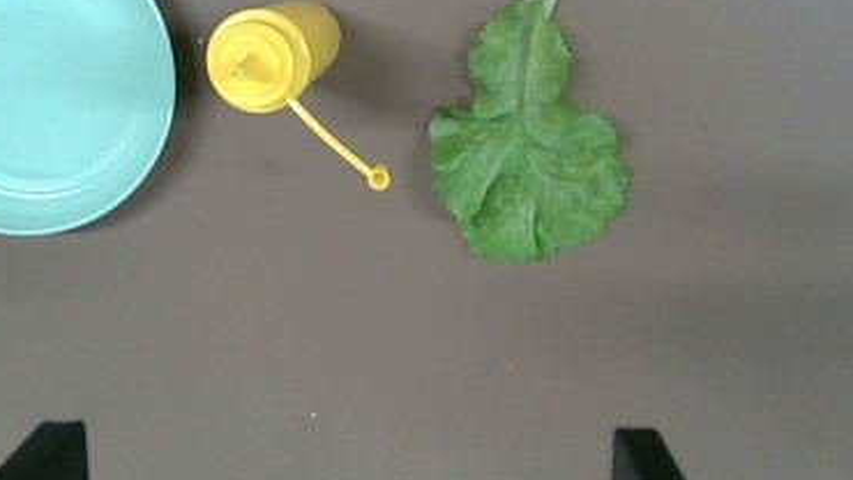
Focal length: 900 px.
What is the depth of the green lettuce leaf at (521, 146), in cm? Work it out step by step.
Real size ~ 13.9 cm
Edges: (479, 41), (561, 247)
Size in pixels = sqrt((561 - 479)**2 + (247 - 41)**2) = 222 px
Distance from the camera = focal length * real size / size in pixels = 900 * 13.9 / 222 = 56.4 cm
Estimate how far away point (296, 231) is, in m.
0.57
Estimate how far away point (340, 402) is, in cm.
59.0
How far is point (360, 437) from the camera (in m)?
0.59
